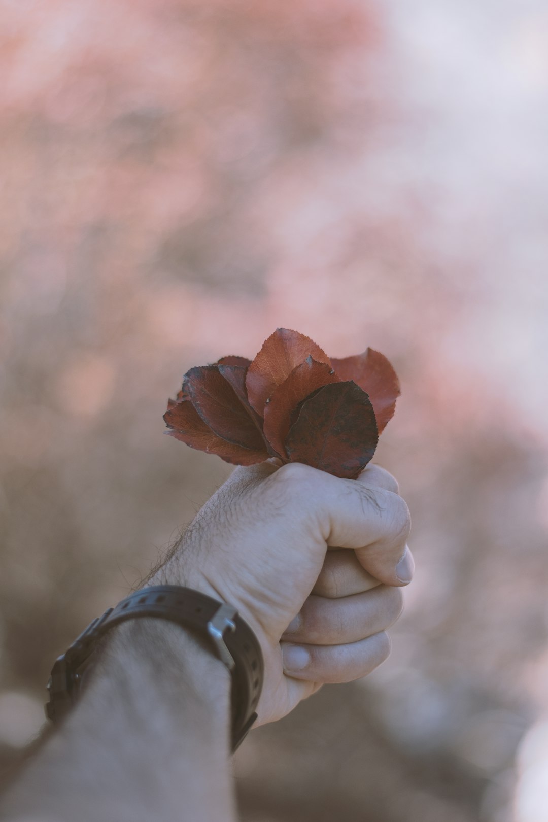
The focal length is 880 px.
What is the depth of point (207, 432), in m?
0.361
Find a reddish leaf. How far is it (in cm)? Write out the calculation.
Position in the image: (293, 399)
Opposite edges: (266, 438), (319, 363)
Apparent size = √((319 − 266)² + (438 − 363)²) = 92 px
Real size ≈ 3.6 cm
Depth = focal length × real size / apparent size = 880 × 3.6 / 92 = 34.4 cm
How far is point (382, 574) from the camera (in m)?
0.389
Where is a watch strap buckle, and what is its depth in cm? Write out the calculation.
Position in the image: (221, 629)
Opposite edges: (221, 605), (229, 670)
Apparent size = √((229 − 221)² + (670 − 605)²) = 65 px
Real size ≈ 2.4 cm
Depth = focal length × real size / apparent size = 880 × 2.4 / 65 = 32.5 cm
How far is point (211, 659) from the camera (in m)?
0.326
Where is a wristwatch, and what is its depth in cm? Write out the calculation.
Position in the image: (188, 616)
Opposite edges: (55, 661), (259, 648)
Apparent size = √((259 − 55)² + (661 − 648)²) = 204 px
Real size ≈ 7.7 cm
Depth = focal length × real size / apparent size = 880 × 7.7 / 204 = 33.2 cm
